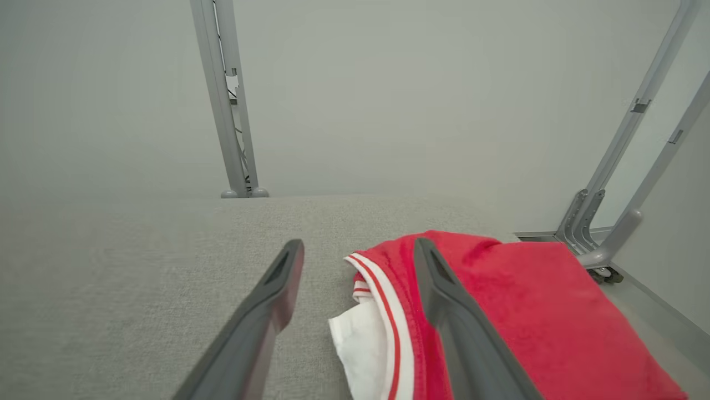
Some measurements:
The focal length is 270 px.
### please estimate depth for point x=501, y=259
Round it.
0.22m.

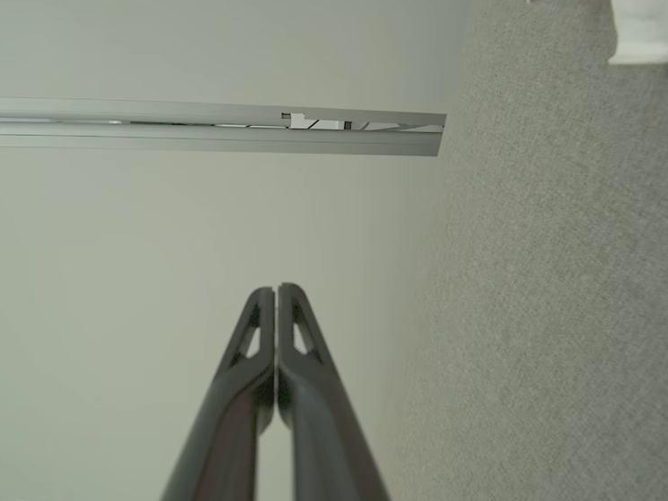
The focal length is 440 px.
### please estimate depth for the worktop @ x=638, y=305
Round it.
0.17m.

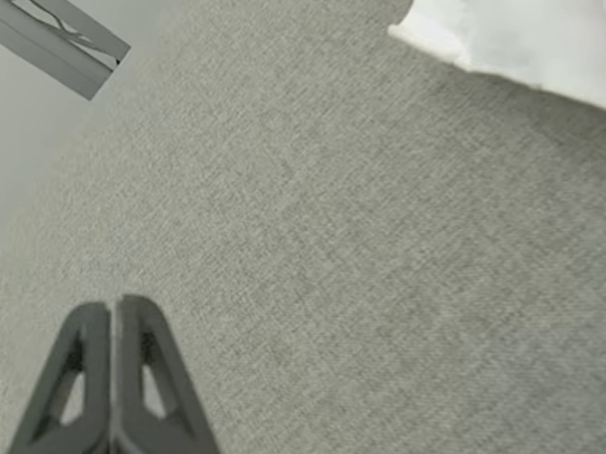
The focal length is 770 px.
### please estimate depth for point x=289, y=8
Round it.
0.30m.

